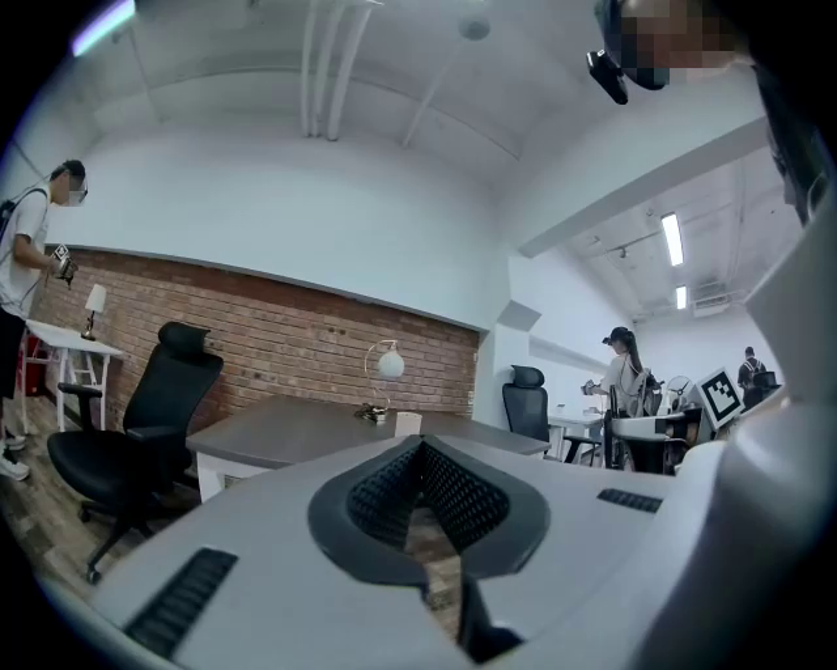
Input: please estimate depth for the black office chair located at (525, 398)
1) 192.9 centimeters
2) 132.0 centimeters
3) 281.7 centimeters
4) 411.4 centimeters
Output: 2
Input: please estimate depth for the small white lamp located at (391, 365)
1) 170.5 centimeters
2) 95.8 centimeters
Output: 2
